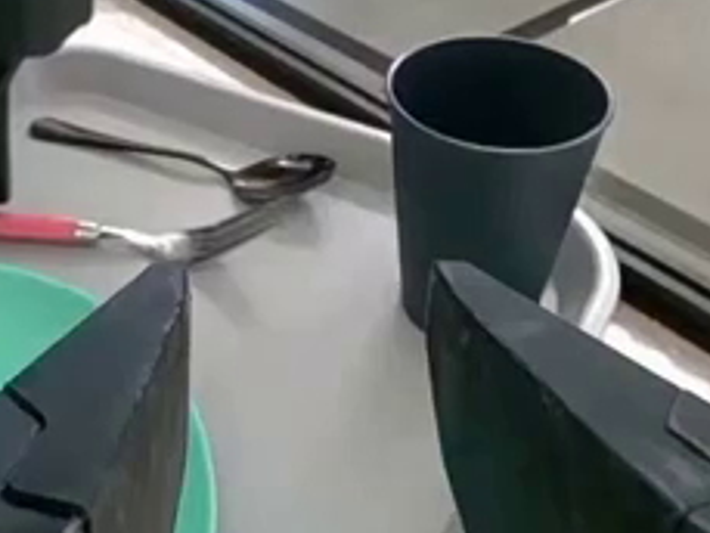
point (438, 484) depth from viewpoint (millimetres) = 369
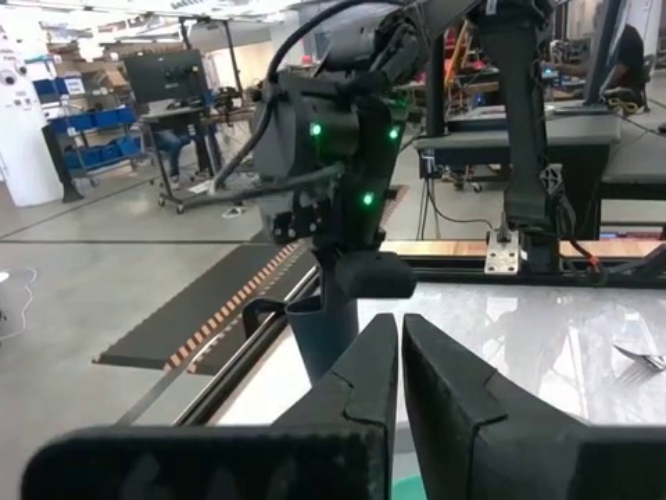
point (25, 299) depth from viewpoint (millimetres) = 3299
